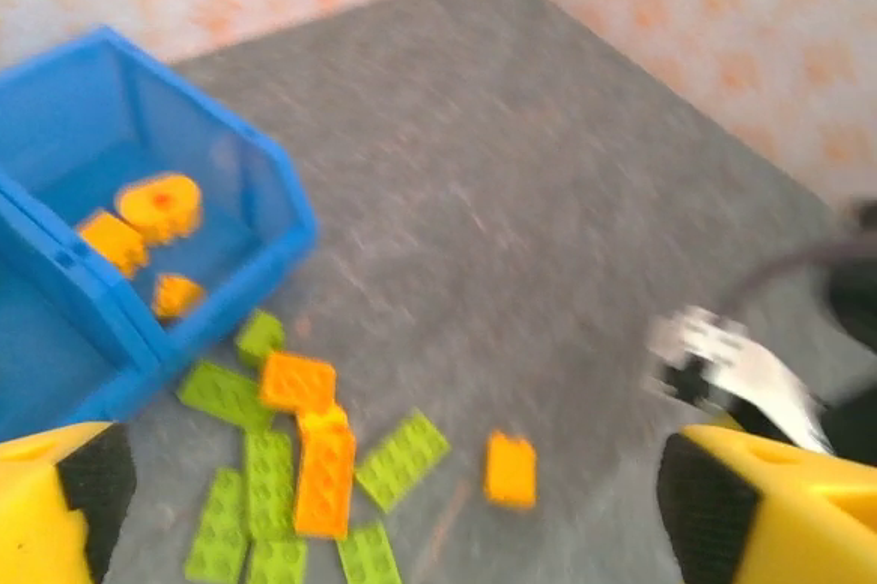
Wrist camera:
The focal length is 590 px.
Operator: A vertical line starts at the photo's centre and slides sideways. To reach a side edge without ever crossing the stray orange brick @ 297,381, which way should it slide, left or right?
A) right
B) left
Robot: A
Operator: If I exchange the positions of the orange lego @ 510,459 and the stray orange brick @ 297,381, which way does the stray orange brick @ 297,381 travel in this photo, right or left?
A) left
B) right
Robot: B
